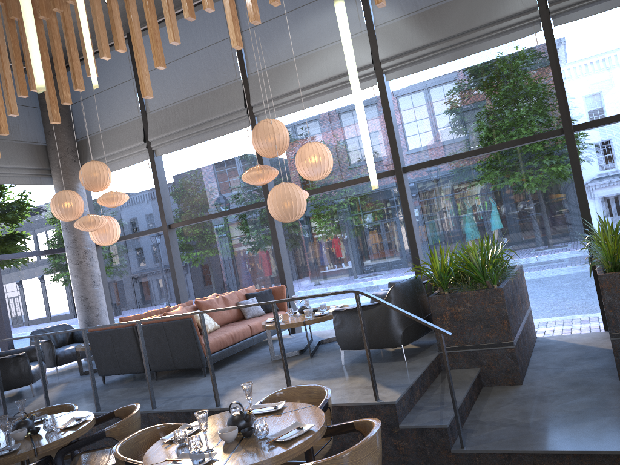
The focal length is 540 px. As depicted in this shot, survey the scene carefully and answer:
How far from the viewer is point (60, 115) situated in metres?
9.44

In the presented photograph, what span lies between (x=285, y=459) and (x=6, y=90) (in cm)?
573

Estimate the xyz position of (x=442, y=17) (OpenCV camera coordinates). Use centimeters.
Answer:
(166, -270, 674)

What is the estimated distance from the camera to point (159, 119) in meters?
8.90

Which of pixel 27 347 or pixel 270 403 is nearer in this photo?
pixel 270 403

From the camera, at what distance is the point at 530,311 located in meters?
6.35

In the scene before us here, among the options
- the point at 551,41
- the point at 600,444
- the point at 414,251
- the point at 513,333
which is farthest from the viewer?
the point at 414,251

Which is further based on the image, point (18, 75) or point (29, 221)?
point (29, 221)

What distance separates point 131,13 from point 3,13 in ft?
6.61

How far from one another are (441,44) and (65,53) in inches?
258

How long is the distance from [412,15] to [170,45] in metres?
4.03

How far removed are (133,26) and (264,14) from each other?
297 centimetres

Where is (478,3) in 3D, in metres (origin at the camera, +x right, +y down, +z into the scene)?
(2.05, -2.78, 6.54)

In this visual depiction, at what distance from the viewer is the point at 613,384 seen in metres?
4.45

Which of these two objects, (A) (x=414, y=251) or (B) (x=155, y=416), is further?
(A) (x=414, y=251)

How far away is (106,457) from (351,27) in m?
5.91

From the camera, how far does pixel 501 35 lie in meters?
6.48

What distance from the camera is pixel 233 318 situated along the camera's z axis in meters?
7.40

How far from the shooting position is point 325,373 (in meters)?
5.18

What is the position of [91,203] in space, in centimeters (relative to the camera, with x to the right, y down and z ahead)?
(-406, -53, 995)

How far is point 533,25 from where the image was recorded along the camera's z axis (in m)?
6.31

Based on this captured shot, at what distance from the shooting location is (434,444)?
3.85m

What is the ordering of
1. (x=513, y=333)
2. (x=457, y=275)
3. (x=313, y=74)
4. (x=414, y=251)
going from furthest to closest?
(x=313, y=74), (x=414, y=251), (x=457, y=275), (x=513, y=333)
